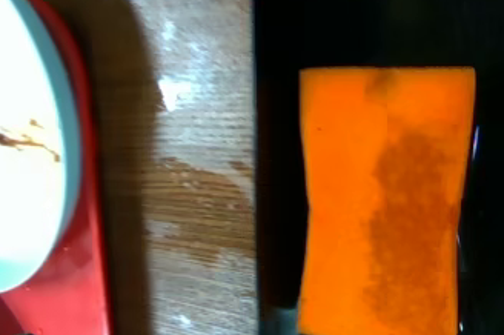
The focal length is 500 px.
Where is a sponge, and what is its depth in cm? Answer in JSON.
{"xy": [389, 212], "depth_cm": 16.0}
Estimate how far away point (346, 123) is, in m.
0.160
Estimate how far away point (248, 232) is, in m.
0.216
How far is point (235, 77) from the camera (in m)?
0.205
